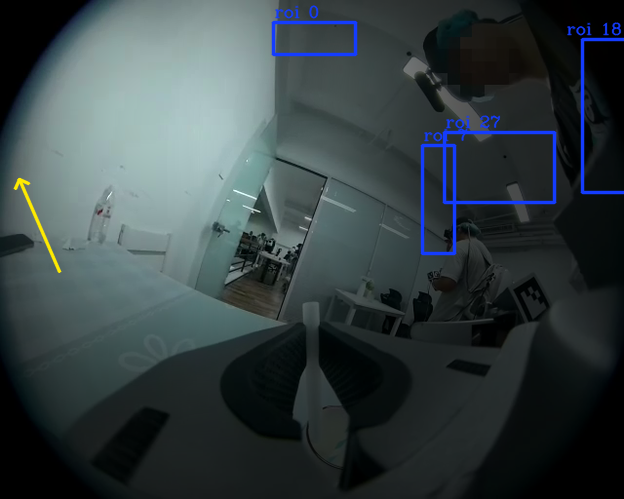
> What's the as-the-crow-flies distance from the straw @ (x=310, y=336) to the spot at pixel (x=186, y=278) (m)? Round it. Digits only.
1.4
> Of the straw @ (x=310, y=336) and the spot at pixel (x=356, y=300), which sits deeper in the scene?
spot at pixel (x=356, y=300)
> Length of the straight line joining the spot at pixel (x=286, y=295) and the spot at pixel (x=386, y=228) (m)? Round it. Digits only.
1.9
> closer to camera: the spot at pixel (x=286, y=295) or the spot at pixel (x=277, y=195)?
spot at pixel (x=286, y=295)
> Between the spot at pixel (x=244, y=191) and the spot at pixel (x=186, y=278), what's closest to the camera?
spot at pixel (x=186, y=278)
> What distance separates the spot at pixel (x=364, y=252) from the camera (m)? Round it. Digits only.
2.2
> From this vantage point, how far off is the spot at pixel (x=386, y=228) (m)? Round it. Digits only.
2.3
